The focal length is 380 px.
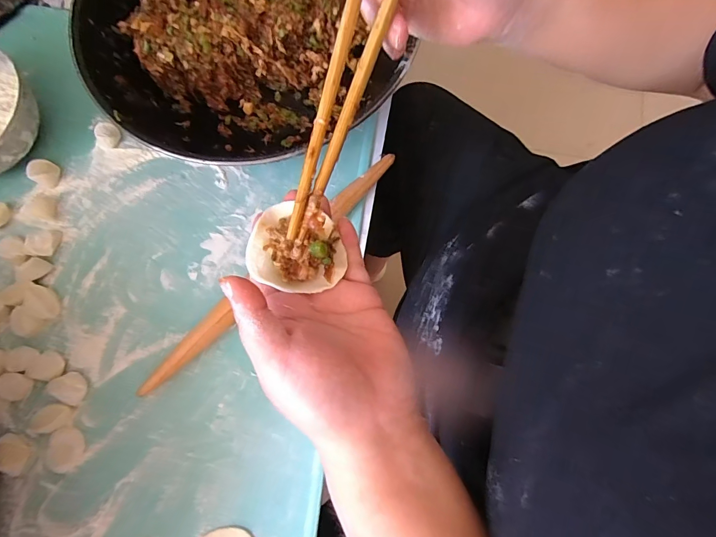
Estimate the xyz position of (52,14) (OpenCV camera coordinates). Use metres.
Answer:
(-0.363, -0.301, 0.453)

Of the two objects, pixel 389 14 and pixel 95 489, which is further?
pixel 95 489

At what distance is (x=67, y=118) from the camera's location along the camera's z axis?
0.427 metres

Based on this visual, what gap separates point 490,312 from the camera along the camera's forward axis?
0.284m

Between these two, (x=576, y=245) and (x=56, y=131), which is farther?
(x=56, y=131)

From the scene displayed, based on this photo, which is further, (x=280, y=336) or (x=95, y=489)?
(x=95, y=489)

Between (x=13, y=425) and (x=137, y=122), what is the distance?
298 mm

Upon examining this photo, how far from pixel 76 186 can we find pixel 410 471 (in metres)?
0.432

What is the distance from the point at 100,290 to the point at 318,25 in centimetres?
34.5

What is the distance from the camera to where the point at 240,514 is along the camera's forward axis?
1.103ft

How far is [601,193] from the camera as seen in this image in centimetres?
19.7

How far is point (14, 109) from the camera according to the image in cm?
37.2

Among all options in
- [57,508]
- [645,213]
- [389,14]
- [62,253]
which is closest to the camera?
[645,213]

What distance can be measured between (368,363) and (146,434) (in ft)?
0.890

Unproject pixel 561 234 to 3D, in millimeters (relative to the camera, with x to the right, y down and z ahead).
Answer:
(108, -18, 202)

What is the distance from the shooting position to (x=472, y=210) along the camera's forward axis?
0.413 m

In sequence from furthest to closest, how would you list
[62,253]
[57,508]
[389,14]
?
[62,253]
[57,508]
[389,14]

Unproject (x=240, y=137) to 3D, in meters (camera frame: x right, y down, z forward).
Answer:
(-0.125, -0.139, 0.405)

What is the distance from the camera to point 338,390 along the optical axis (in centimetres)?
17.4

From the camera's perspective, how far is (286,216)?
0.233 meters

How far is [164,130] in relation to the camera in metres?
0.366

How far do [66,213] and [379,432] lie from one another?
1.325 feet

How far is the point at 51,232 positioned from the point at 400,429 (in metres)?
0.399
